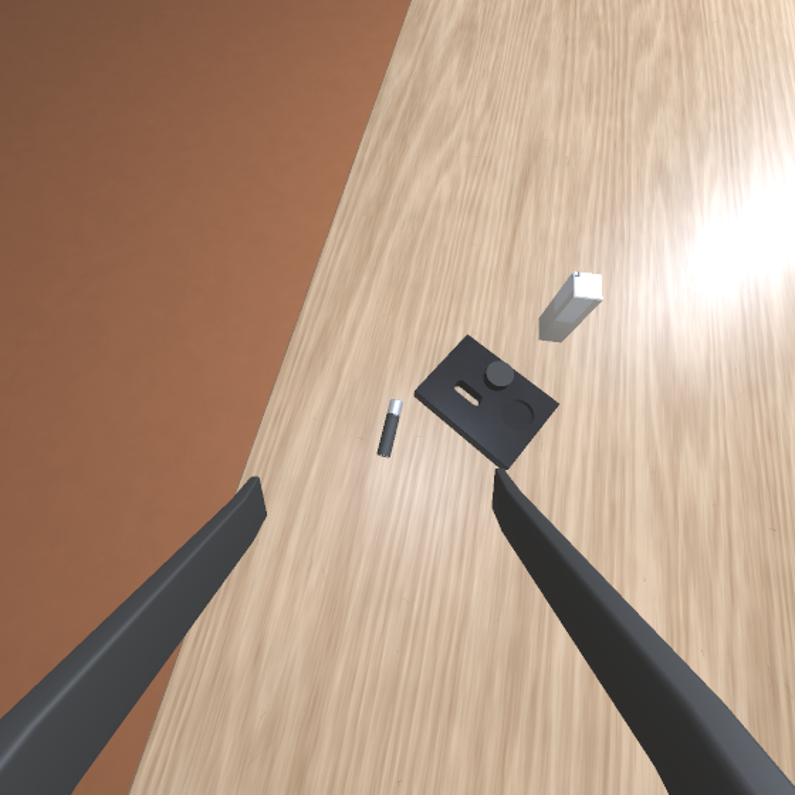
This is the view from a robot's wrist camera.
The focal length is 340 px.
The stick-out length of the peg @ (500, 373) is 1.0 centimeters.
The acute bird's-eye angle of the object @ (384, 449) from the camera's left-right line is 77°.
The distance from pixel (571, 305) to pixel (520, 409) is 8.2 centimeters.
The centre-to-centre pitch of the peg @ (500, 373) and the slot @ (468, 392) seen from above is 2.5 centimeters.
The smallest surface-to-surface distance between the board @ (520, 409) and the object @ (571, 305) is 4.3 centimeters.
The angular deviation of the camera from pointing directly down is 18°.
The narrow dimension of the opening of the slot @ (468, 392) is 1.0 centimeters.
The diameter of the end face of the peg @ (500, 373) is 2.0 centimeters.
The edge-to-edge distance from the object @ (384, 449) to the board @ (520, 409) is 1.1 centimeters.
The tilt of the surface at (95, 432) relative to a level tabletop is 0°.
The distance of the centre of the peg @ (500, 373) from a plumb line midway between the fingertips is 12.3 centimeters.
